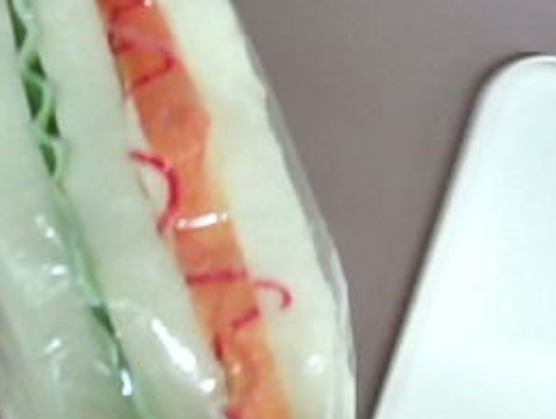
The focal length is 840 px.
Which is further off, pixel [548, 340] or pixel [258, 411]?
pixel [548, 340]
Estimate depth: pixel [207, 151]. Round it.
13 cm
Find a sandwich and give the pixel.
[138, 250]
